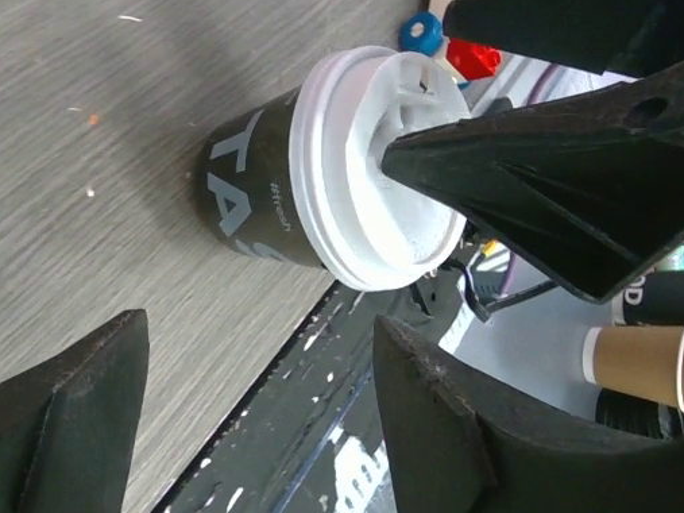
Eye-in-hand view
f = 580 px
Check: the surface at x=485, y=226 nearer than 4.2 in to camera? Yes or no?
no

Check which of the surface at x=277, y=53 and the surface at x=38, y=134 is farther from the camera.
the surface at x=277, y=53

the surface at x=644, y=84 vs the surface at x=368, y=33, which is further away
the surface at x=368, y=33

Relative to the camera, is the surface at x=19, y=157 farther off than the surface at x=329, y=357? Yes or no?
no

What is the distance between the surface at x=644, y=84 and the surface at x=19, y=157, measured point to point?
about 7.8 in

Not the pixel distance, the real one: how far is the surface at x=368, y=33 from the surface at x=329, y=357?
about 7.9 in

